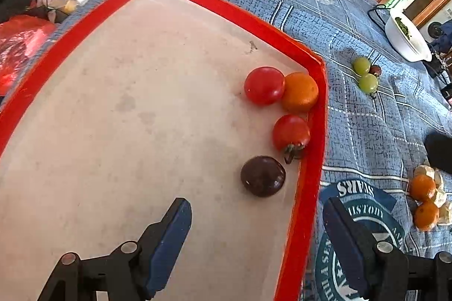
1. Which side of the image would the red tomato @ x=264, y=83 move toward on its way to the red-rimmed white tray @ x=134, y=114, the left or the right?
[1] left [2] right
1
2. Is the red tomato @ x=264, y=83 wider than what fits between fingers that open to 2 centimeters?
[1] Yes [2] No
1
